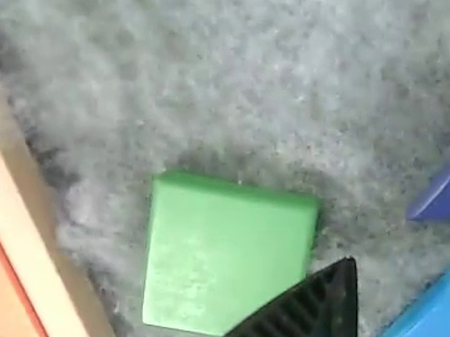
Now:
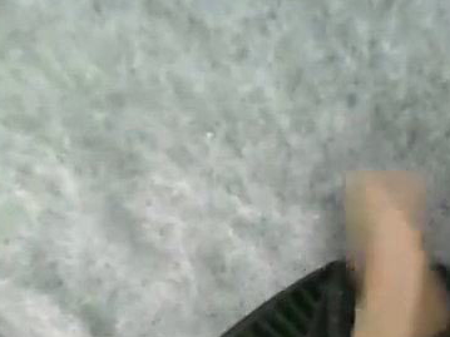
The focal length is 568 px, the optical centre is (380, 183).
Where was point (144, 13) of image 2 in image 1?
out of view
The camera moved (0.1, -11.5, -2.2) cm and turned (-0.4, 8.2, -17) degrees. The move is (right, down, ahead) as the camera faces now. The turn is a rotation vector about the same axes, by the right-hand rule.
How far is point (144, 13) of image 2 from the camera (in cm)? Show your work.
Same point in image 1: out of view, so can't triangulate
Estimated depth: about 10.3 cm
